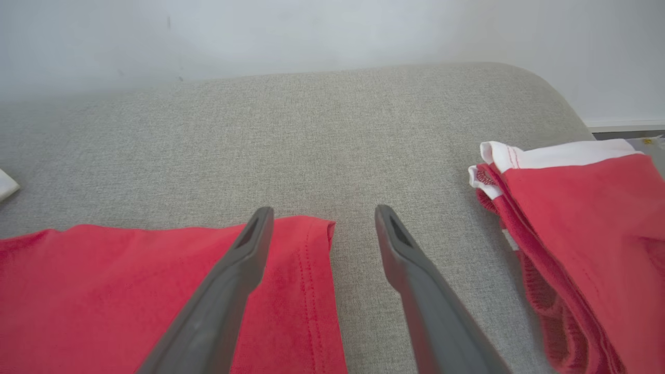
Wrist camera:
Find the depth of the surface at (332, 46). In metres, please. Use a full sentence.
The camera is separated from the surface at (332, 46) by 0.395 m.
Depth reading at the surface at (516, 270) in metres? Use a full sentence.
In camera coordinates, the surface at (516, 270) has a depth of 0.170 m.
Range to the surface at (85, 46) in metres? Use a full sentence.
The camera is separated from the surface at (85, 46) by 0.355 m.
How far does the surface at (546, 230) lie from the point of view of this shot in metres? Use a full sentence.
The distance from the camera to the surface at (546, 230) is 0.135 m.
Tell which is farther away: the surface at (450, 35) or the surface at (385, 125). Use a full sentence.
Seen from the camera, of the surface at (450, 35) and the surface at (385, 125) the further one is the surface at (450, 35).
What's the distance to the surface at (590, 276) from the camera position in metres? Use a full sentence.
The estimated depth of the surface at (590, 276) from the camera is 0.122 m.
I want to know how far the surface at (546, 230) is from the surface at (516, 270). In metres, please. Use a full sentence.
The straight-line distance between the surface at (546, 230) and the surface at (516, 270) is 0.047 m.
